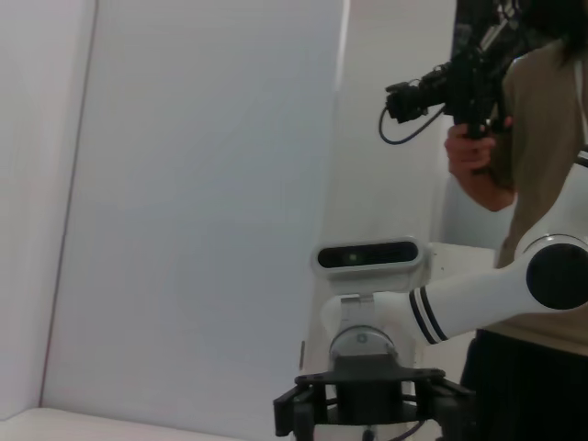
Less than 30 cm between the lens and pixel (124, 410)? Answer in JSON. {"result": false}
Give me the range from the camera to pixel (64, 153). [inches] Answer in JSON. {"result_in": 32.5}
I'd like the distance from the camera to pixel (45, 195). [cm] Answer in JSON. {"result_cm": 79.2}
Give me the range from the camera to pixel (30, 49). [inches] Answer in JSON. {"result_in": 28.3}
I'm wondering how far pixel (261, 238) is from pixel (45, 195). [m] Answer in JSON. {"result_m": 0.309}
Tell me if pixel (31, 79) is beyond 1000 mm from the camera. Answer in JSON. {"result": false}
